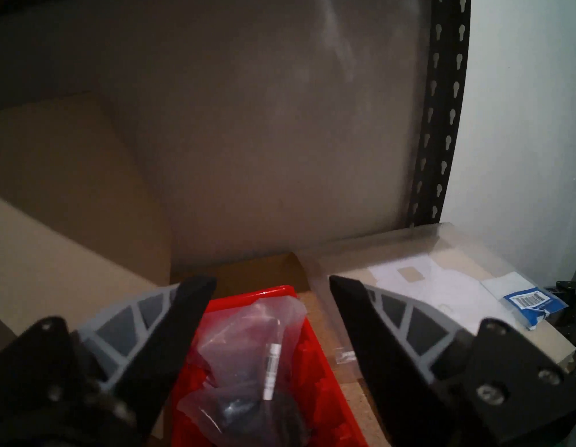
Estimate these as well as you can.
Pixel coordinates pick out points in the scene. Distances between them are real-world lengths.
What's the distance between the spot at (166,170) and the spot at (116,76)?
Approximately 121 millimetres.
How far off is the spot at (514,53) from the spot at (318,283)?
Approximately 509 millimetres.
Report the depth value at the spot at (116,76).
Approximately 266 millimetres.
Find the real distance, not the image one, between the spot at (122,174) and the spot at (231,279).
Approximately 198 millimetres.
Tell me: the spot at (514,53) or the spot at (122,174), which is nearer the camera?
The spot at (122,174).
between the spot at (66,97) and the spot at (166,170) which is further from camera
The spot at (166,170).
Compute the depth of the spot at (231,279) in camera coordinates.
Approximately 381 millimetres.
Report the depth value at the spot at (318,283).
Approximately 300 millimetres.
